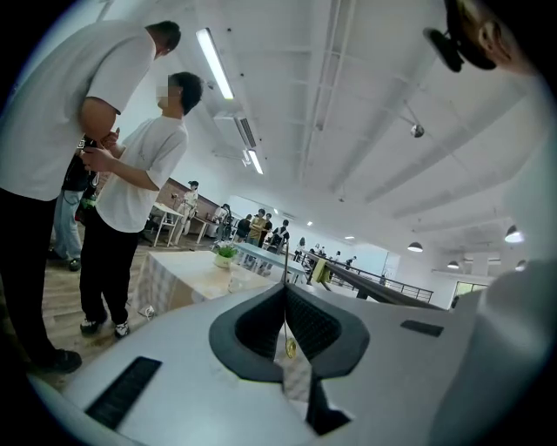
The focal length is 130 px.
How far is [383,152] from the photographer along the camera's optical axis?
2183 millimetres

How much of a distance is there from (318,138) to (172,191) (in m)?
3.69

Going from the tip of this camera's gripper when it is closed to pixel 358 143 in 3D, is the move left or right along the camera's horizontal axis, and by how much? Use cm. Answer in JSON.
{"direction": "right", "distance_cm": 164.9}

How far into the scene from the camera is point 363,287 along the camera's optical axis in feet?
2.06

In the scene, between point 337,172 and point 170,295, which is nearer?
point 170,295

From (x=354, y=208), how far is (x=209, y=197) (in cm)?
532.5

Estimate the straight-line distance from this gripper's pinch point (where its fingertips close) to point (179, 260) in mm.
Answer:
772

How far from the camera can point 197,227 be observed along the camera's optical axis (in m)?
4.18

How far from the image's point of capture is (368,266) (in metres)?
4.79

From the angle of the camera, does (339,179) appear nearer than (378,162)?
No

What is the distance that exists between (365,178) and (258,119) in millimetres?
3149

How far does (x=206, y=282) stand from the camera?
55.2cm

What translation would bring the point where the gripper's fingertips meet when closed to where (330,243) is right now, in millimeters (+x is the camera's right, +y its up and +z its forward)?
(2089, -863, 5001)

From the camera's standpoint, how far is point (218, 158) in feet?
12.71

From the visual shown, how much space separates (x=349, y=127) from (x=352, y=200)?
3096 millimetres

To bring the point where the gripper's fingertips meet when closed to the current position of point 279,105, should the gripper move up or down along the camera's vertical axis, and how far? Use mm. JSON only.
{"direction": "up", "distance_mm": 2274}

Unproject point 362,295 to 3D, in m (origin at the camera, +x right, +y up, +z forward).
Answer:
(0.483, -0.432, 0.624)

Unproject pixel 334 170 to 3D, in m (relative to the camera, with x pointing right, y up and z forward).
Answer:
(1.596, 1.453, 3.459)

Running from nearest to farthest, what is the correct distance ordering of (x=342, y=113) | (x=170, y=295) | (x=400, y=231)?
(x=170, y=295)
(x=342, y=113)
(x=400, y=231)

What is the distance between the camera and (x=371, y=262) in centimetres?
479.9

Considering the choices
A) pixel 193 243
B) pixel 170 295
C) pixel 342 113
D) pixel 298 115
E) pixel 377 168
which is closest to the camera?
pixel 170 295

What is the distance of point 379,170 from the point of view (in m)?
2.70

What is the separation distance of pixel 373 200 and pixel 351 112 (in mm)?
3375

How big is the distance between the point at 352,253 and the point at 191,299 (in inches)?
227.10

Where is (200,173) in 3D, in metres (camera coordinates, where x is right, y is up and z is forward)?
(-2.324, 1.407, 3.453)

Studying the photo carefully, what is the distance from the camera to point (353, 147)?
7.961 ft

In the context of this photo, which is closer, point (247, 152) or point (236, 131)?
point (236, 131)
